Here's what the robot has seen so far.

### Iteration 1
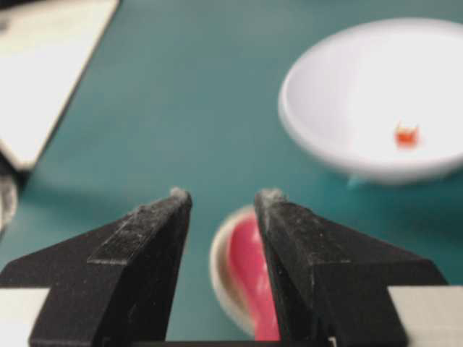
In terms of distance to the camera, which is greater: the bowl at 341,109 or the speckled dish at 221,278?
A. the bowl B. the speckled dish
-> A.
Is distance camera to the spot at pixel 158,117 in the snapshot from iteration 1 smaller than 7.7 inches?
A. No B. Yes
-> A.

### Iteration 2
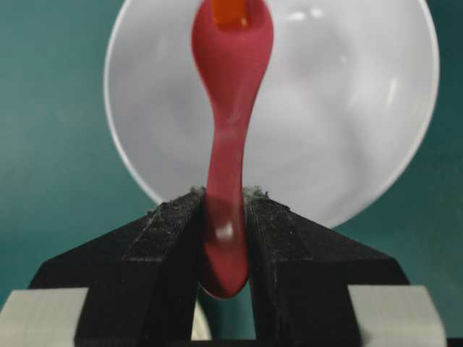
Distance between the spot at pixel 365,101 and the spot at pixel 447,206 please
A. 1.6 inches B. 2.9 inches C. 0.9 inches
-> B.
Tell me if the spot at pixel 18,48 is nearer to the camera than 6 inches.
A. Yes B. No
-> B.
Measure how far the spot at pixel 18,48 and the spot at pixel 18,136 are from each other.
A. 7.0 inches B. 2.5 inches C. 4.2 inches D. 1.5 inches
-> B.
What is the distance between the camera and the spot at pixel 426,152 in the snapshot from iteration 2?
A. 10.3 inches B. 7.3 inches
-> A.
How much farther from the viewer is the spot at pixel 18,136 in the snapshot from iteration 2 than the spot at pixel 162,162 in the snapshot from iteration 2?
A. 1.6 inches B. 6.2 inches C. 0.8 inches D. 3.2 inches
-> D.
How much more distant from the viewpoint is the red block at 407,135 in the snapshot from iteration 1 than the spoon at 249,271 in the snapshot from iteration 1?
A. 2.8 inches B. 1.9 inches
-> A.
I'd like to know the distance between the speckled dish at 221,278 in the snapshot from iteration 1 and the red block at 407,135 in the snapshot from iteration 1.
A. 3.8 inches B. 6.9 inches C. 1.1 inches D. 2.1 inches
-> B.
